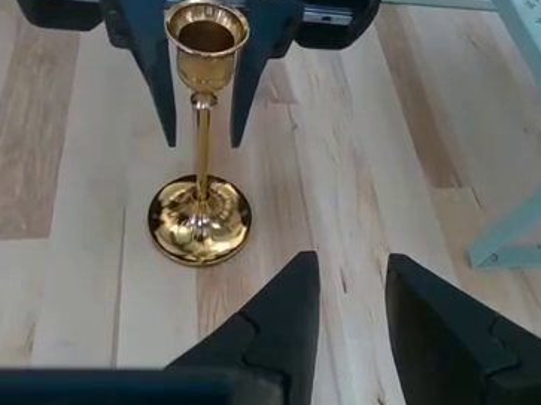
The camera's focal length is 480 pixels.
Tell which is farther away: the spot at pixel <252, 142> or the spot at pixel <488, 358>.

Probably the spot at pixel <252, 142>.

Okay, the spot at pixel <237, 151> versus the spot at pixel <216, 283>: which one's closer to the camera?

That's the spot at pixel <216, 283>.

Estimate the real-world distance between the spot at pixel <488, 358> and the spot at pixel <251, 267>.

approx 25.4 centimetres

